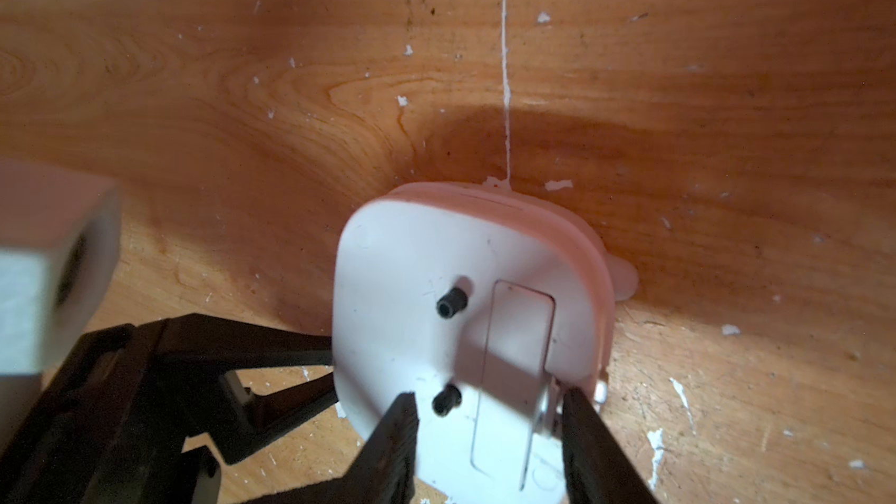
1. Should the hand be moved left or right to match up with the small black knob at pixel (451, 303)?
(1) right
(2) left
(2) left
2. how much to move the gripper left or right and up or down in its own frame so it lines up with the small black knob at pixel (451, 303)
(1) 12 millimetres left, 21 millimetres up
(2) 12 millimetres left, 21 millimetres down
(1) 12 millimetres left, 21 millimetres up
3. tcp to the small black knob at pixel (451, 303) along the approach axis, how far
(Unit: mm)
16 millimetres
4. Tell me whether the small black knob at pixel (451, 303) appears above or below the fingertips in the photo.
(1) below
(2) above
(2) above
